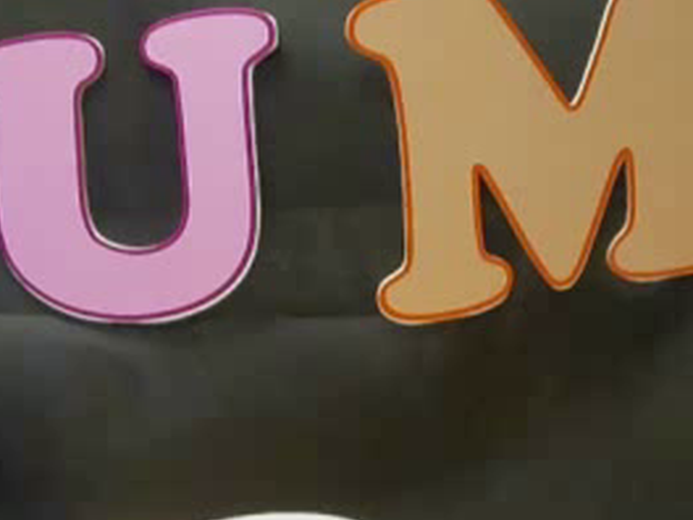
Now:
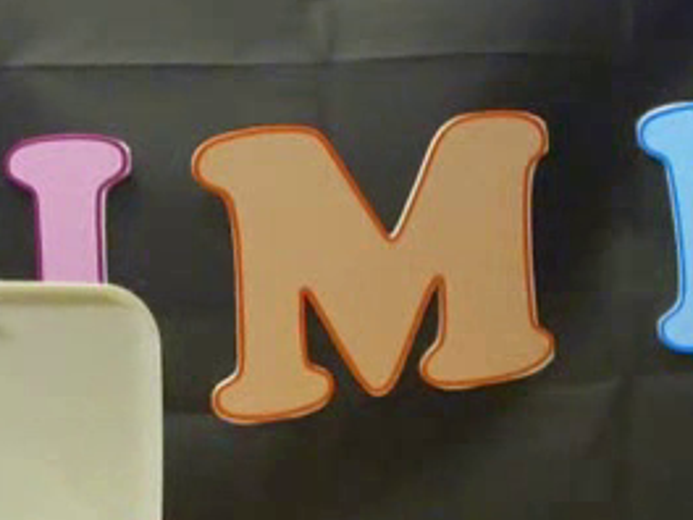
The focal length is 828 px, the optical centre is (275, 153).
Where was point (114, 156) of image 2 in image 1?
[259, 29]
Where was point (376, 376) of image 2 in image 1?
[559, 267]
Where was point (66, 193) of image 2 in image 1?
[209, 72]
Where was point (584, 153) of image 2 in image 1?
out of view
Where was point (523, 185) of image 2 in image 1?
out of view
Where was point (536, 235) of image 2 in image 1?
out of view
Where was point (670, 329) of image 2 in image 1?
out of view
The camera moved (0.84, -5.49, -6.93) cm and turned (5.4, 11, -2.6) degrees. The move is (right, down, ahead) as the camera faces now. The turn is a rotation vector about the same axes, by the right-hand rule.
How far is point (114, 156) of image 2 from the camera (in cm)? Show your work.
In image 1: (259, 29)
Lens distortion: too large to triangulate
Estimated depth ≈ 73.6 cm
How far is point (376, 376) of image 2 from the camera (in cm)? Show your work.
In image 1: (559, 267)
Lens distortion: too large to triangulate
Estimated depth ≈ 69.9 cm
